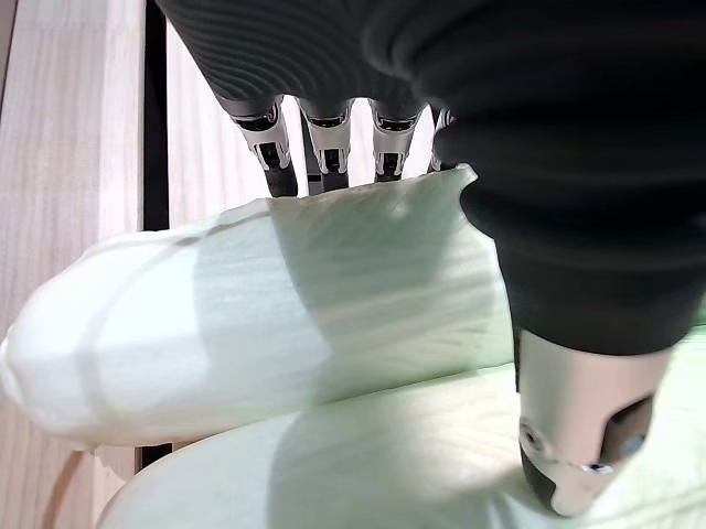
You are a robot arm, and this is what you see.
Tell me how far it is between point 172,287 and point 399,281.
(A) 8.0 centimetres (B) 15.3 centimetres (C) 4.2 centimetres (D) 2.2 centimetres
(A) 8.0 centimetres
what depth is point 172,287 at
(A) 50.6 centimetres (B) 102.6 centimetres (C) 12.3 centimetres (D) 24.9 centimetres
(C) 12.3 centimetres
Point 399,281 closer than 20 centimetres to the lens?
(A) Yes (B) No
(A) Yes
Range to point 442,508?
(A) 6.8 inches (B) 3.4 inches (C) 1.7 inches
(B) 3.4 inches
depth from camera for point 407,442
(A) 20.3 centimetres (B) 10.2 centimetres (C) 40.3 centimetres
(B) 10.2 centimetres
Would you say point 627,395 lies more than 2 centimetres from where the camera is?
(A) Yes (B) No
(A) Yes
